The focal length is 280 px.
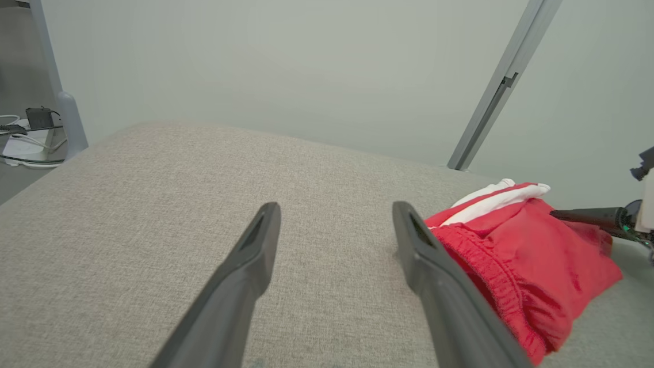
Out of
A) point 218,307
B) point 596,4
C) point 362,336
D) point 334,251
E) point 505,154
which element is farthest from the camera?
point 505,154

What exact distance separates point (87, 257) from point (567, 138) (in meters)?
0.956

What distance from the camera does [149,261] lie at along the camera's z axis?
203mm

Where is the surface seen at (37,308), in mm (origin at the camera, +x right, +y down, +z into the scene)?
(-172, 74, 167)

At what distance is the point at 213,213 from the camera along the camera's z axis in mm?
251

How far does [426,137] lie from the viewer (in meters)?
0.706

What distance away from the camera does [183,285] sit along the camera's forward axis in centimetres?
19.1

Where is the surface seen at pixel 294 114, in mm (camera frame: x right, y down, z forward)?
(-78, -166, 684)

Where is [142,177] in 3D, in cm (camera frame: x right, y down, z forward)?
(-18.0, -0.6, 28.2)

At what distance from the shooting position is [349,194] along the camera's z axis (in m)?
0.310

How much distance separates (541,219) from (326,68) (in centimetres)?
49.9

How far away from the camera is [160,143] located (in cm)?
34.9

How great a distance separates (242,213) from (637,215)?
0.392m

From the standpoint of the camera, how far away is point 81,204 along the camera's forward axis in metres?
0.244

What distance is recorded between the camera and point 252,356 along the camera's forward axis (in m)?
0.162

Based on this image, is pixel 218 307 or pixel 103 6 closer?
pixel 218 307

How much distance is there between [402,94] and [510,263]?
53.4cm

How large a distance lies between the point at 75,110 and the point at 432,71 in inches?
33.13

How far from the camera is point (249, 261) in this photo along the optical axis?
7.6 centimetres

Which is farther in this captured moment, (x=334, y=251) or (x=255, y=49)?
(x=255, y=49)

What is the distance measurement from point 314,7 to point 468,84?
0.375 m

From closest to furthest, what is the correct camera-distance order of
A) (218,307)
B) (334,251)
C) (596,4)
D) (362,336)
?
(218,307), (362,336), (334,251), (596,4)

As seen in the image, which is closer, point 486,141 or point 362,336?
point 362,336
